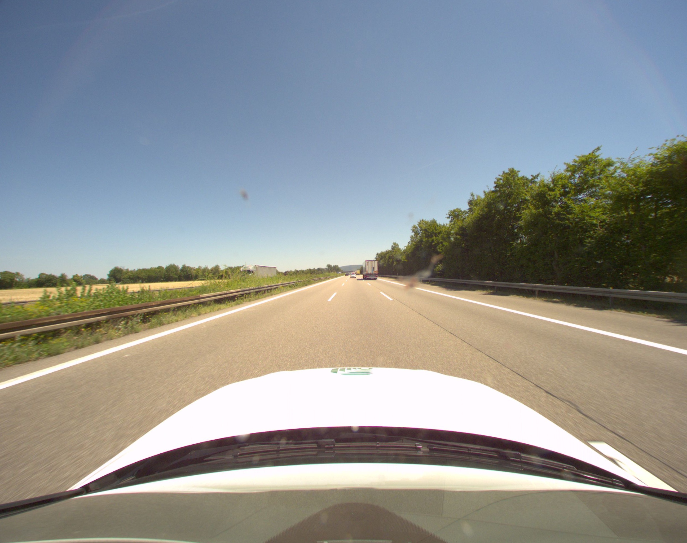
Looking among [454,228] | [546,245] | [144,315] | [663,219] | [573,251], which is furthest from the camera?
[454,228]

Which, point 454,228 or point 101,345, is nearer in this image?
point 101,345

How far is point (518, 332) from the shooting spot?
6.27m

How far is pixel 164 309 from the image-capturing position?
896cm

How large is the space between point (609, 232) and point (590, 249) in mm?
1134

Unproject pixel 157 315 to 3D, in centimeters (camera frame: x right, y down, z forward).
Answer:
(-650, 152, 877)

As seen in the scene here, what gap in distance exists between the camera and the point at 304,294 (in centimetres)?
1877

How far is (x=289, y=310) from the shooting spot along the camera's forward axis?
10.6 metres

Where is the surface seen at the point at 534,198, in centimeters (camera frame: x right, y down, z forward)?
(1167, -440, 1613)

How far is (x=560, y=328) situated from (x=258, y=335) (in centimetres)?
766

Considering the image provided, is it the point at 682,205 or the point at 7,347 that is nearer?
the point at 7,347

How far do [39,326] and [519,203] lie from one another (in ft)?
82.2

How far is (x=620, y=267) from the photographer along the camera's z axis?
467 inches

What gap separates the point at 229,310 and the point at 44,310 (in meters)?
5.36

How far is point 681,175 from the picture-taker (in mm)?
9496

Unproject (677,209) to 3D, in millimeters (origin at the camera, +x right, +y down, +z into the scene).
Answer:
(13117, -2372, 10245)

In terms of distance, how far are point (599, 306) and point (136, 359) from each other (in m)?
15.4

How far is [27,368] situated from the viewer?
14.2 feet

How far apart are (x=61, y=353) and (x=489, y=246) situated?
2667 centimetres

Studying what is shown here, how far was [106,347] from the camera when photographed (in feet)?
17.9

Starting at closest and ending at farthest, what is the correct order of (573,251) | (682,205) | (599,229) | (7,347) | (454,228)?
1. (7,347)
2. (682,205)
3. (599,229)
4. (573,251)
5. (454,228)

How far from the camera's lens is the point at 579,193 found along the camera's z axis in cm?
1483

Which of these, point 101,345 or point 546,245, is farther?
point 546,245
